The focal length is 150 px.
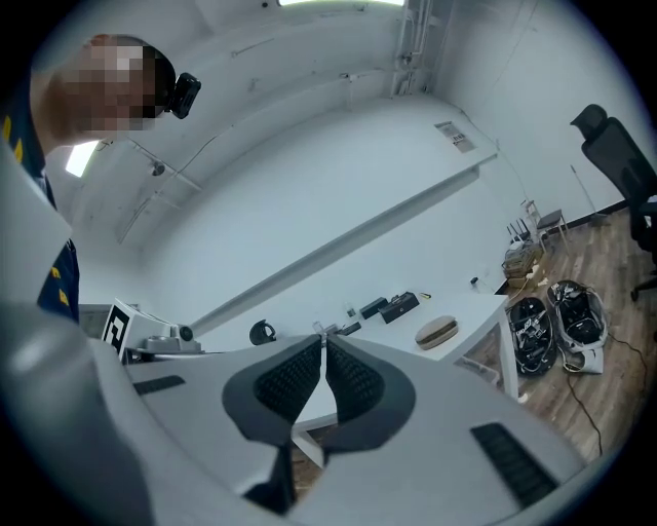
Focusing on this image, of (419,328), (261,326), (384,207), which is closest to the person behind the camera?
(419,328)

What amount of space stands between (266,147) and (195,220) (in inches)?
48.86

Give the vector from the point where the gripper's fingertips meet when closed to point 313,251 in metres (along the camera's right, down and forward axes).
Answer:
(-0.139, -0.112, 1.219)

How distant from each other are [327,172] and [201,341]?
2.382 m

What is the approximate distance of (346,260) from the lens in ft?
4.687

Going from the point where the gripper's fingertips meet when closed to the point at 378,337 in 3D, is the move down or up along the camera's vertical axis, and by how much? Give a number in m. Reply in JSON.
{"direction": "down", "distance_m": 0.384}

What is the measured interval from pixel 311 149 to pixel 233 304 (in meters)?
1.865

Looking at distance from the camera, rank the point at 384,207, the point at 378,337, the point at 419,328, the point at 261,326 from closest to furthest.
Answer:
the point at 419,328 < the point at 378,337 < the point at 261,326 < the point at 384,207

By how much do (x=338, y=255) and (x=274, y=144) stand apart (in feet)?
5.077

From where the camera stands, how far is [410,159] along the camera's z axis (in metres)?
1.392

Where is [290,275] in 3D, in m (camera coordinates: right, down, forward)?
(-0.386, 0.169, 1.439)

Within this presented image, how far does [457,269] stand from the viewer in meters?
1.333

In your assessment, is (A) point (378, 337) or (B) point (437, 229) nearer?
(A) point (378, 337)

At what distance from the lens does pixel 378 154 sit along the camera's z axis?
4.683 ft

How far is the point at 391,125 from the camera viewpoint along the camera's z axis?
58.61 inches

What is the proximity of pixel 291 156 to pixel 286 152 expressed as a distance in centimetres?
9.5

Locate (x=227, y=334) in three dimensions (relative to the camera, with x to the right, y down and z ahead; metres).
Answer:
(-1.106, 0.820, 1.385)

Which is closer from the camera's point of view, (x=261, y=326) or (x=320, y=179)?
(x=261, y=326)

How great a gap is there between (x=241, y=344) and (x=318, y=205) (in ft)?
5.278

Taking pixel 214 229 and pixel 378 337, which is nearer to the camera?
pixel 378 337

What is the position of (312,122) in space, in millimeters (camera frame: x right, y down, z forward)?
(-227, -1702, 1582)

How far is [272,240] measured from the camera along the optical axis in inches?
54.02

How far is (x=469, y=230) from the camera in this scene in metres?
1.379

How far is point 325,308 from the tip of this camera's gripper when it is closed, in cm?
133.7

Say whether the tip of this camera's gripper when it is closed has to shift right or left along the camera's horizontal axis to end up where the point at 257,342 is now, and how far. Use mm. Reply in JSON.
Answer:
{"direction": "left", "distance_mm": 530}

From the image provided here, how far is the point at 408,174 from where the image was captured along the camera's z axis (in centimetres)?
136.6

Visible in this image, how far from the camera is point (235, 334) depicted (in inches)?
54.41
